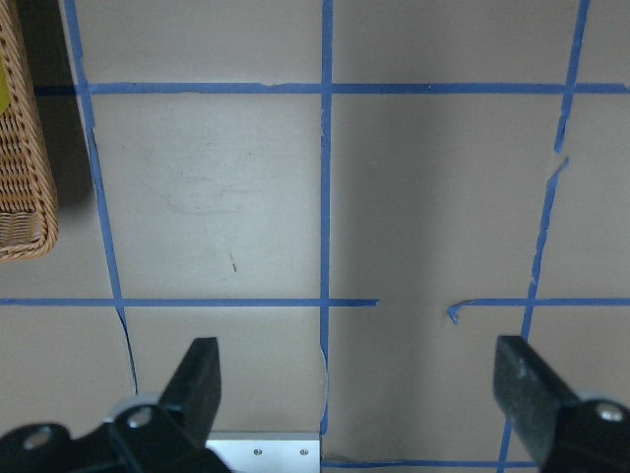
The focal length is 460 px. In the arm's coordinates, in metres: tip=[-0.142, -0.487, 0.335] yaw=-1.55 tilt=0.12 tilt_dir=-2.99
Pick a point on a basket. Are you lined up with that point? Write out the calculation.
Basket: at (27, 184)
Spot straight below the gripper: (335, 168)
Gap right in the image ≈ -0.310 m
Gap up in the image ≈ -0.005 m
Image right, in the arm's axes = (cos(yaw), sin(yaw)) = (cos(-1.55), sin(-1.55)) = (0.021, -1.000)
Image up, in the arm's axes = (-sin(yaw), cos(yaw)) = (1.000, 0.021)
Move = gap right * image right + gap up * image up = -0.310 * (0.021, -1.000) + (-0.005) * (1.000, 0.021) = (-0.012, 0.310) m
Target = tip + move = (-0.142, -0.487) + (-0.012, 0.310) = (-0.154, -0.177) m
Length of the move = sqrt((-0.012)^2 + 0.310^2) = 0.310 m
Lined up (within 0.02 m)? 0.310 >= 0.02, so no
